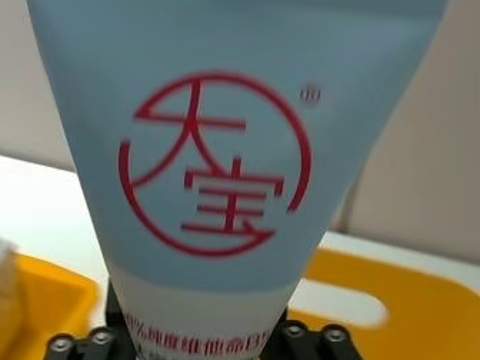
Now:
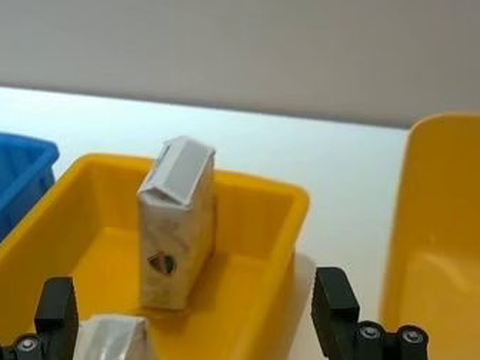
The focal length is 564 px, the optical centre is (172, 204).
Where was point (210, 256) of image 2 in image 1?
[21, 333]
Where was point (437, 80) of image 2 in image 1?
hidden
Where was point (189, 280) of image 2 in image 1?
out of view
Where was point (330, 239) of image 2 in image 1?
hidden
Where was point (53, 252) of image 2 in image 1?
out of view
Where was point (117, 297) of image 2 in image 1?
out of view
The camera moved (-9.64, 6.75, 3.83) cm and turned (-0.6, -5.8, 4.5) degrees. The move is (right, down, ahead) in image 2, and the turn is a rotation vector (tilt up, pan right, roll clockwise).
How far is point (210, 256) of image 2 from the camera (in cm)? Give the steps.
In image 1: (21, 333)
Lens distortion: small
With the camera's turn undone = (21, 333) rotated by (0.6, 5.8, -4.5) degrees = (91, 333)
Parallax in x = 91 - 210 = -119 px
Pixels from centre = 91 - 172 = -81 px
Depth = (focal length * move right - pixels from centre * move ahead) / parallax = (564 * (-9.64) - (-81) * 3.83) / (-119) = (-5436.96 - (-310.23)) / (-119) = -5126.73 / (-119) = 43.1 cm
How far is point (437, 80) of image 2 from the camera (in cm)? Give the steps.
In image 1: hidden, so can't triangulate
Depth ~ 52.1 cm
